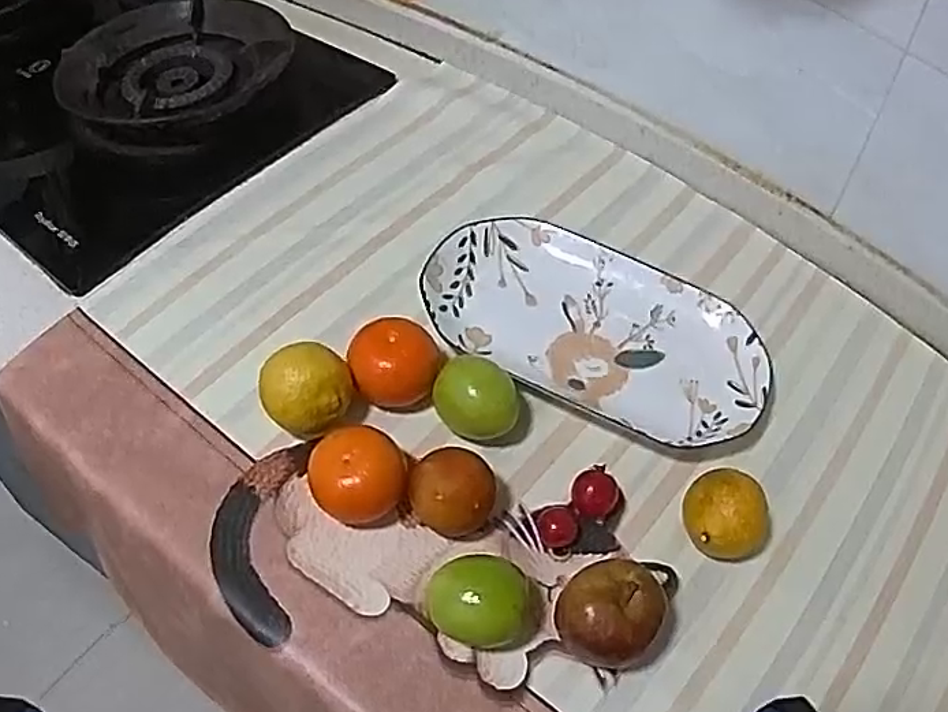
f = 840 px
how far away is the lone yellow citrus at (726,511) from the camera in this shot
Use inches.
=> approximately 19.8 inches
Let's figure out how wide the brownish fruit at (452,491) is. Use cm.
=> approximately 5.5 centimeters
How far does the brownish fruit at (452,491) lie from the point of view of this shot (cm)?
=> approximately 51.0 centimeters
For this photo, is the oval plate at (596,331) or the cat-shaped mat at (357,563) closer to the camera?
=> the cat-shaped mat
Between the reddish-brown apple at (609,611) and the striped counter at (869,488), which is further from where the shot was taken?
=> the striped counter
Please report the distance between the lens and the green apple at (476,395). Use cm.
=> approximately 54.7 centimeters
